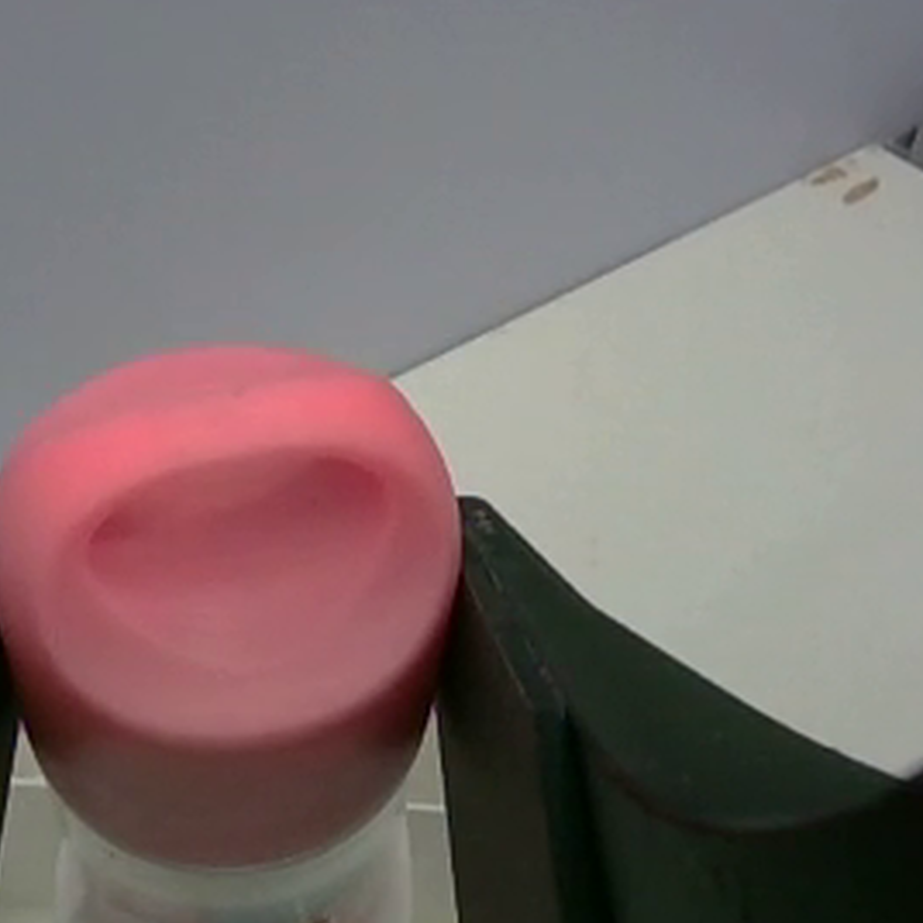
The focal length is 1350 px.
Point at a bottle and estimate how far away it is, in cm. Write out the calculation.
Position in the image: (222, 525)
Edge pixels: (25, 723), (425, 723)
Apparent size = 425 - 25 = 400 px
Actual size ~ 3.7 cm
Distance from the camera = focal length * actual size / apparent size = 1350 * 3.7 / 400 = 12.5 cm
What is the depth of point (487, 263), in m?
0.579
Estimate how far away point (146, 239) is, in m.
0.453
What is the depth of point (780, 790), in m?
0.070
